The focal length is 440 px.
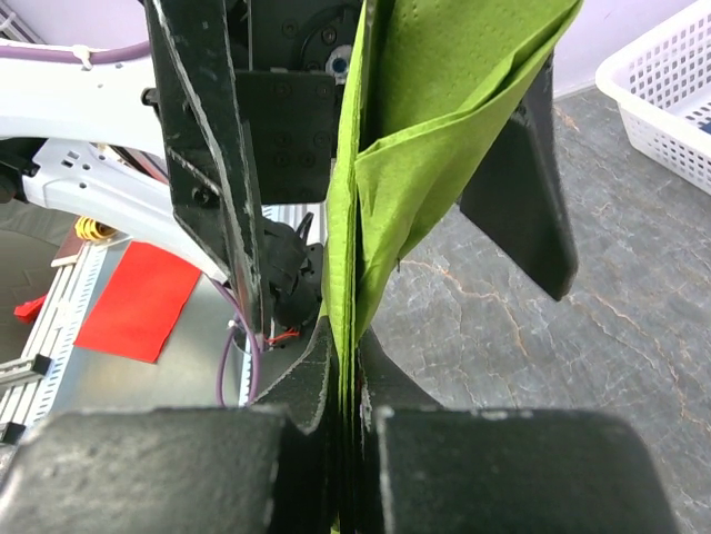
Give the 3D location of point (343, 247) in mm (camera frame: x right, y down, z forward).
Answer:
(-2, -5, 104)

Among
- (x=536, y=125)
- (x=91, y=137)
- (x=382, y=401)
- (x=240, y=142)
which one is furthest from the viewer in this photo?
(x=91, y=137)

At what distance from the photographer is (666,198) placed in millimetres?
464

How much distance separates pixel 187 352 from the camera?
1.984 feet

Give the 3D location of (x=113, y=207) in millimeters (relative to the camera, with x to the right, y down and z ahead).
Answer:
(-219, -55, 393)

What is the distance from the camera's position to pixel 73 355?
2.284 ft

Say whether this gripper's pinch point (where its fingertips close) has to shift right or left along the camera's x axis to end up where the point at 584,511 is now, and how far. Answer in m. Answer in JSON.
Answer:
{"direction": "right", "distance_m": 0.018}

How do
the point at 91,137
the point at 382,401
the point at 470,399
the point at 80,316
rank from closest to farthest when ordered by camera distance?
the point at 382,401
the point at 91,137
the point at 470,399
the point at 80,316

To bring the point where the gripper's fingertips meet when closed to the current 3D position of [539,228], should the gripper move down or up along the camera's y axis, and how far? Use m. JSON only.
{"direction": "up", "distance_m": 0.033}

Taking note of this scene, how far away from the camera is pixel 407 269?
1.781 ft

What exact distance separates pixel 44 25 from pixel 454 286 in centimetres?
63.9

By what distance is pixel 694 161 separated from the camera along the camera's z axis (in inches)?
16.60

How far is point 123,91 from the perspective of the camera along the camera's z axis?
27.7cm

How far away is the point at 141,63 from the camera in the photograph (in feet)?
0.92

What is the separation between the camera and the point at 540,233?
138 mm

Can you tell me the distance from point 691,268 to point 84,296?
2.907 feet

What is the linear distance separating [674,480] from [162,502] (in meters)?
0.43

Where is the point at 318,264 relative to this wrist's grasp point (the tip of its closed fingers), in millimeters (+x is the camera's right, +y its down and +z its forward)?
(-45, -26, 433)

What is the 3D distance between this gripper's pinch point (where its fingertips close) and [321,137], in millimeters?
73

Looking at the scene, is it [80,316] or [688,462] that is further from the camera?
[80,316]

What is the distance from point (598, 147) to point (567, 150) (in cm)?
3.5

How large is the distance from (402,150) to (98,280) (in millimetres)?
835

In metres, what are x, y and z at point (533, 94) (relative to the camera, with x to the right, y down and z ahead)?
(0.058, -0.056, 0.140)

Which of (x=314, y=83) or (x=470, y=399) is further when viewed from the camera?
(x=470, y=399)

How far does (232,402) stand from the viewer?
0.53 m

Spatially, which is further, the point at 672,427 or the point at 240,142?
the point at 672,427

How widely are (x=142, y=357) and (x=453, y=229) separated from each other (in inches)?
18.77
